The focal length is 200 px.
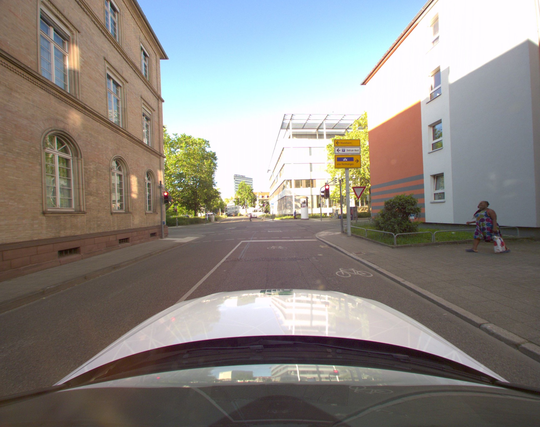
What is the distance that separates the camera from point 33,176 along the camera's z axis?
6.09 meters

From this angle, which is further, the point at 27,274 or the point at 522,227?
the point at 522,227

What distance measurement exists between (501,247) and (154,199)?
1676 cm

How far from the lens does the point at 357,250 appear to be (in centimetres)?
789

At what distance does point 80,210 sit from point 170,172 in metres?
23.6

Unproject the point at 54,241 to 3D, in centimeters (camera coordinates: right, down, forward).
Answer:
(-713, 94, 656)

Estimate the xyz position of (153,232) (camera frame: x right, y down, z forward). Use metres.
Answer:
(-7.82, 1.28, 13.13)

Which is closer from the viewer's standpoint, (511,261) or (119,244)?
(511,261)

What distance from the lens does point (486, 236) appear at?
6050 mm

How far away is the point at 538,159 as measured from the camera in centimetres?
723

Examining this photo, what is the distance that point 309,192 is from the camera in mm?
47583

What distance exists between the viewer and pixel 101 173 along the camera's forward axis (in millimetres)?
8807

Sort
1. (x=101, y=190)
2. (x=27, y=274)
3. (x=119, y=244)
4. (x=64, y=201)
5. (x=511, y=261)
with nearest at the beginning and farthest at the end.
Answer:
1. (x=511, y=261)
2. (x=27, y=274)
3. (x=64, y=201)
4. (x=101, y=190)
5. (x=119, y=244)

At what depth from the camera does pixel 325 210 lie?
1886 inches

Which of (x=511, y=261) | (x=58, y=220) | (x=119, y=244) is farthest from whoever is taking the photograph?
(x=119, y=244)

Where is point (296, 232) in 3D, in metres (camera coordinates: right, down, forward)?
(1.71, 1.52, 15.14)

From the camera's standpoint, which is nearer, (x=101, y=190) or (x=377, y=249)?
(x=377, y=249)

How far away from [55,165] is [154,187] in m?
6.71

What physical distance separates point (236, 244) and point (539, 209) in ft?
39.3

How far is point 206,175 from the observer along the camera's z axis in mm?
32211

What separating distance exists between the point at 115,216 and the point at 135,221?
1.69 m

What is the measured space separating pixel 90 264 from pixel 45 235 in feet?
4.95

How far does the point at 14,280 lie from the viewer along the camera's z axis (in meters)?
5.25
